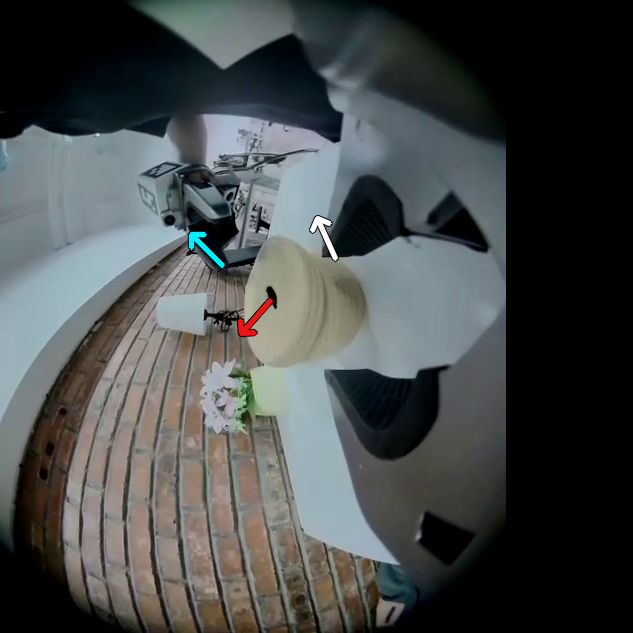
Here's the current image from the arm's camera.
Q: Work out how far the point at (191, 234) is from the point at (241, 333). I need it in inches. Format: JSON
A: {"estimate_in": 18.1}
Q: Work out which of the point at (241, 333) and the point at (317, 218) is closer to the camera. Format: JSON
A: {"estimate": "point at (317, 218)"}
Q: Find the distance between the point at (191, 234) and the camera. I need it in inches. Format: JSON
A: {"estimate_in": 8.7}
